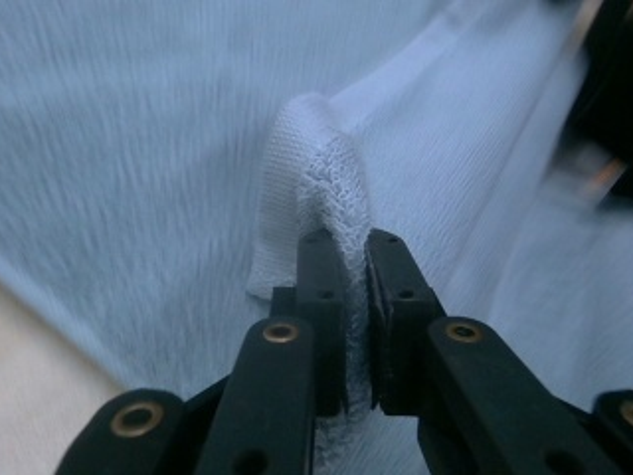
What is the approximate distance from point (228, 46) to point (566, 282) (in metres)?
0.208

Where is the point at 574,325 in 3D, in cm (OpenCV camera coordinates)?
(12.7, 4.3, 21.2)

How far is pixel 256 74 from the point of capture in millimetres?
200

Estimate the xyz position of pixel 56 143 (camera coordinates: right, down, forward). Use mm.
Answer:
(-92, -33, 149)

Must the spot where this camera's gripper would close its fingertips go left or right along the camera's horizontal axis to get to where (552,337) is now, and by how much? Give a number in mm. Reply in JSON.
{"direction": "right", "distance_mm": 105}

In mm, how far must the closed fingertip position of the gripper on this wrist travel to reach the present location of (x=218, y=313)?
56

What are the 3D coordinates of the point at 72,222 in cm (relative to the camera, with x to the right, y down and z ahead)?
(-7.9, -0.5, 13.6)

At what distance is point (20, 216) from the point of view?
127mm

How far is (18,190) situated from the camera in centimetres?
13.2

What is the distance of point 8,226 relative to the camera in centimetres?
12.3

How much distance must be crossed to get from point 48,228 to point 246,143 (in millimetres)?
84

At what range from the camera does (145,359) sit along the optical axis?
0.118 m

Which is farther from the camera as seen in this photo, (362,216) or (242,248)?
(242,248)

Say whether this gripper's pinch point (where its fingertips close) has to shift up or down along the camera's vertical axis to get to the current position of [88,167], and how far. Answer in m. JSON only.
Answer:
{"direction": "up", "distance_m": 0.027}

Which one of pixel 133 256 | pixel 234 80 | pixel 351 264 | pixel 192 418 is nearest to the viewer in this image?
pixel 192 418

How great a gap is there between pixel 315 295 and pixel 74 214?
0.101m

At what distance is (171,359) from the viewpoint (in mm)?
124

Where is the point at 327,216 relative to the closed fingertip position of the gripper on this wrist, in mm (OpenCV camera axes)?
(-5, -7, -5)

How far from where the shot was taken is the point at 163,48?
18.6 cm

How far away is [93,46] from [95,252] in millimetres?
94

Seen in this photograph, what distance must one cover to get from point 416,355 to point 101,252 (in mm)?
105

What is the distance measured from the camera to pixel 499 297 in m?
0.210

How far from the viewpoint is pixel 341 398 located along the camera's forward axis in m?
0.079

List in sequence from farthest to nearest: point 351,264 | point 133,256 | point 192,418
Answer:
point 133,256 → point 351,264 → point 192,418

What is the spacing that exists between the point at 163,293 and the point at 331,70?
0.476ft

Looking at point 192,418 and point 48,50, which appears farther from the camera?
point 48,50
